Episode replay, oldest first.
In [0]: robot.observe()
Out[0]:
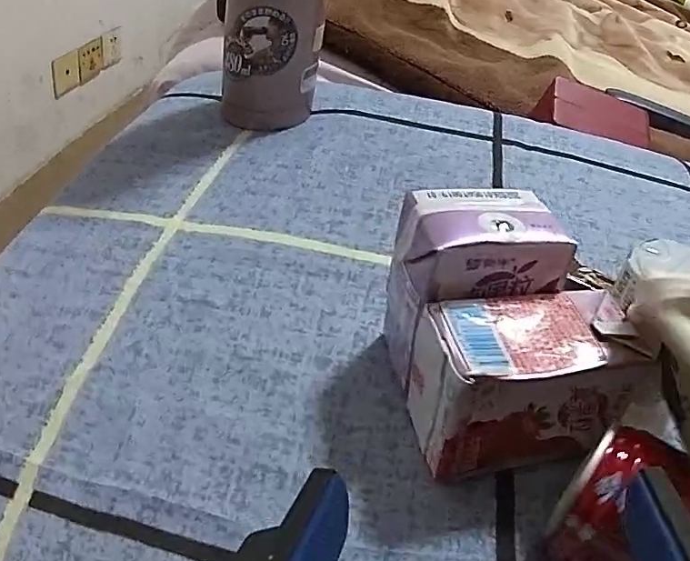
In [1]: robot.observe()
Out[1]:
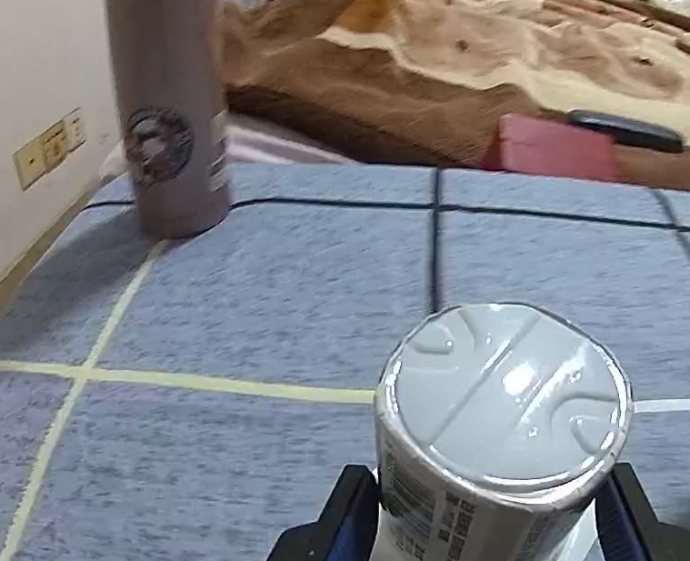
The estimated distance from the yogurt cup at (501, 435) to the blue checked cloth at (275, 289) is 21cm.
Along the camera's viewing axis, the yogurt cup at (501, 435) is 9cm out.
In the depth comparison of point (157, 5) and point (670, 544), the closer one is point (670, 544).
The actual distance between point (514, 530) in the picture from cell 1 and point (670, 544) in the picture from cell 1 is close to 3cm.
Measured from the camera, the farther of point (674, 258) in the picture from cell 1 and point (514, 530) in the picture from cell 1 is point (674, 258) in the picture from cell 1.
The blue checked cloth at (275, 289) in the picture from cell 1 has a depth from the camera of 29cm.
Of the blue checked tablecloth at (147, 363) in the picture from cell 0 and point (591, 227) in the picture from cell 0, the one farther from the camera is point (591, 227) in the picture from cell 0.
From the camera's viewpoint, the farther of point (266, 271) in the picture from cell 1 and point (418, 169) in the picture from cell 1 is point (418, 169) in the picture from cell 1.
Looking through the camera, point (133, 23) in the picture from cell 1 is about 26cm away.
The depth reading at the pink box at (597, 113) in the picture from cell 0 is 44cm.
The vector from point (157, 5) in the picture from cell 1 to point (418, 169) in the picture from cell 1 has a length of 21cm.
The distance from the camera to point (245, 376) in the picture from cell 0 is 21cm.
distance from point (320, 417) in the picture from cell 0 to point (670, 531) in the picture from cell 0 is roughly 14cm
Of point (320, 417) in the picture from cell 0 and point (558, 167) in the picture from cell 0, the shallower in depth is point (320, 417) in the picture from cell 0.
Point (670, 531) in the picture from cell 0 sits 8cm from the camera.
